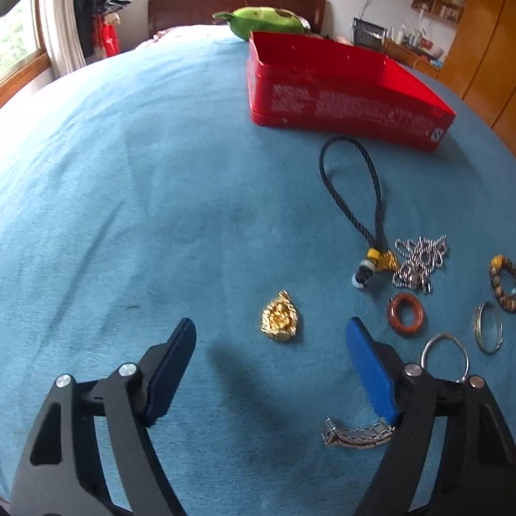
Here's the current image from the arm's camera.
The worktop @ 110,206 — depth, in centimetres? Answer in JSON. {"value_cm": 15.8}
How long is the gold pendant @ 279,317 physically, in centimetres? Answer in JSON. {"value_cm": 3.0}
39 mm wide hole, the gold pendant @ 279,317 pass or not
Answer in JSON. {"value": true}
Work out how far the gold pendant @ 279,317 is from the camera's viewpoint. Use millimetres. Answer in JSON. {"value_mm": 135}
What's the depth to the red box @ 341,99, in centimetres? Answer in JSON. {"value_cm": 19.3}
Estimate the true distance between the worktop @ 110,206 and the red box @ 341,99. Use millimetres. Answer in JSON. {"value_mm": 229}
